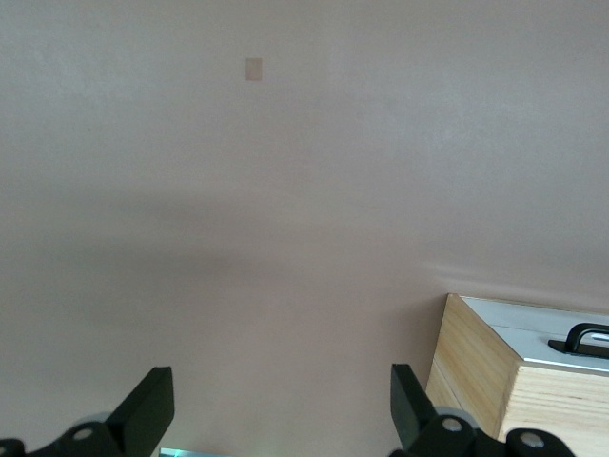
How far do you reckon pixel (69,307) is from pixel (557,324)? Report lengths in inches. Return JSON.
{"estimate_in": 28.8}
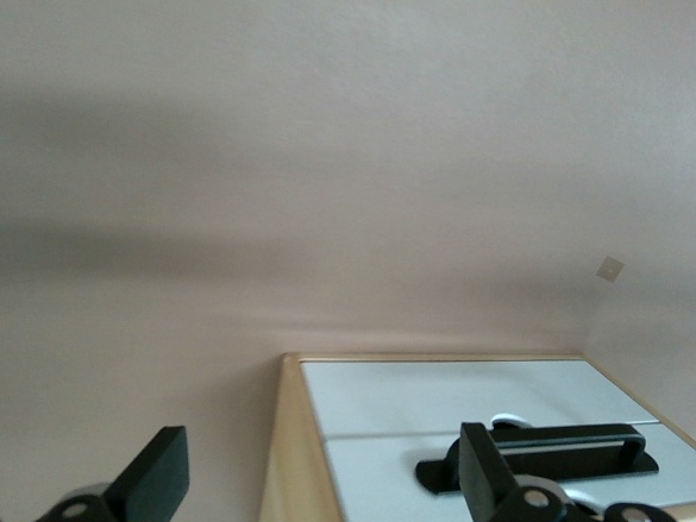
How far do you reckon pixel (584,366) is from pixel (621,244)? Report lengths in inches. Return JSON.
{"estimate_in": 5.4}
